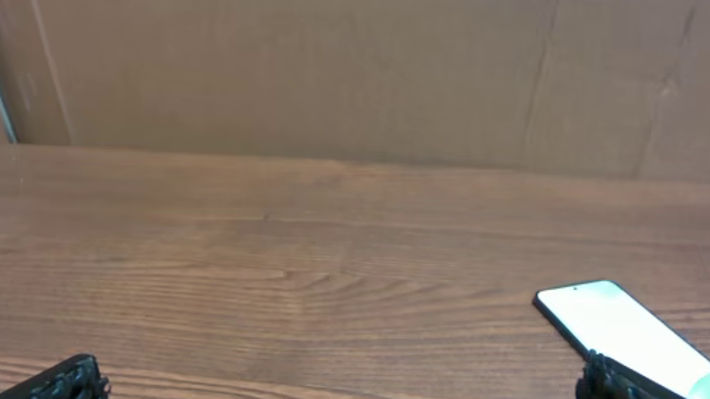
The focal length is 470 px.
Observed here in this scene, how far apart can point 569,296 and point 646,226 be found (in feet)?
0.609

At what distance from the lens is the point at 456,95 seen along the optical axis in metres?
0.588

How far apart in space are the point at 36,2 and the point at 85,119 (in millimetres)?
160

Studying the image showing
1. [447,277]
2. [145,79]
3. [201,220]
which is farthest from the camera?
[145,79]

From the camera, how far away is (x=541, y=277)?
0.412 m

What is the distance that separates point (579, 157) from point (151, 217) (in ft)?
1.710

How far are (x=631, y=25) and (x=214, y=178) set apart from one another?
507 mm

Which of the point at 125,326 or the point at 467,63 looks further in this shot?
the point at 467,63

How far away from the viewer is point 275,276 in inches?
15.70

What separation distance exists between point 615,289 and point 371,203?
24.7cm

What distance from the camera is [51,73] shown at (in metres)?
0.639

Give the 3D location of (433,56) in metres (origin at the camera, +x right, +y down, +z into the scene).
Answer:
(0.093, -0.170, 0.569)

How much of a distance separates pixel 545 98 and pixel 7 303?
592 millimetres

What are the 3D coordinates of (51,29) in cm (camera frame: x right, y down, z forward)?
(-40.8, -22.9, 61.0)

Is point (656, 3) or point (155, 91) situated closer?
point (656, 3)

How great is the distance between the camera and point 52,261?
1.332ft

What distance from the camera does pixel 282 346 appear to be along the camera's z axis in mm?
327

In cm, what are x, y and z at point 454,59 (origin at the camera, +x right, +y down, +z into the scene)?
(11.8, -16.6, 56.8)

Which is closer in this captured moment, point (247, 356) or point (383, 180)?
point (247, 356)

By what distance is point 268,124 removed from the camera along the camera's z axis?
2.062ft

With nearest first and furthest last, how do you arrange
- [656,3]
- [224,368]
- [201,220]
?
[224,368], [201,220], [656,3]

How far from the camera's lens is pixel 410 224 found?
0.484 m

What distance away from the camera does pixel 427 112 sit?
0.601 m
